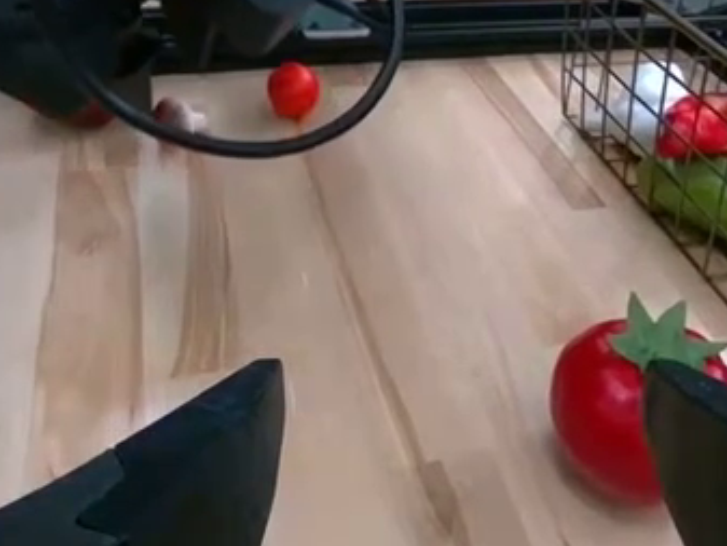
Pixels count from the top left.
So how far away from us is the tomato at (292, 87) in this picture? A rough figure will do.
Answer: About 45 centimeters
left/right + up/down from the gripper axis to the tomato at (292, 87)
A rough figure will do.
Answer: Left: 9 centimeters, then up: 1 centimeter
